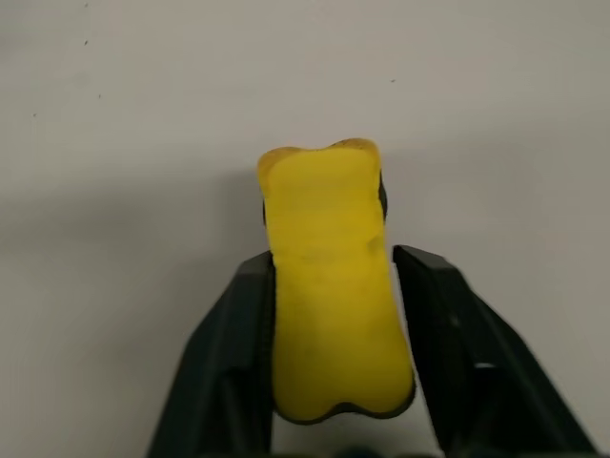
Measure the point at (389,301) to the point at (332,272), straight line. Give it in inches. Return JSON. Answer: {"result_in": 0.6}
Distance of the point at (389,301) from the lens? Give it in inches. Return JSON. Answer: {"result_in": 3.3}
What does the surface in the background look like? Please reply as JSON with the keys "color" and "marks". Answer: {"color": "off-white or light grey", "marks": "a few small dark specks"}
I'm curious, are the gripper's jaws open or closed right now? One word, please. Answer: Open
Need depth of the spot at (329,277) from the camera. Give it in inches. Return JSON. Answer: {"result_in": 3.3}
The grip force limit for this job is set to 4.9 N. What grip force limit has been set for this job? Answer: The grip force limit is set to 4.9 N.
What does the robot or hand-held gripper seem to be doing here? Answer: It seems to be gripping or about to grip a yellow object between its two dark fingers.
